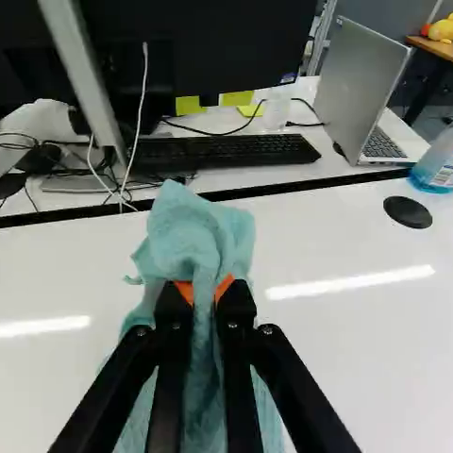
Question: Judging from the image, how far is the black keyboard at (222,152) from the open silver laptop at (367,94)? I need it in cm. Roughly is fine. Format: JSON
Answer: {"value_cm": 32}

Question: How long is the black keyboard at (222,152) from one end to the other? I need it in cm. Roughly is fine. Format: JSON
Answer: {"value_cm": 42}

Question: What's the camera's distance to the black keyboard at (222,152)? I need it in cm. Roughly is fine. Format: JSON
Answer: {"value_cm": 52}

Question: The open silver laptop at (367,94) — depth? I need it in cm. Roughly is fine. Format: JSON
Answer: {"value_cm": 46}

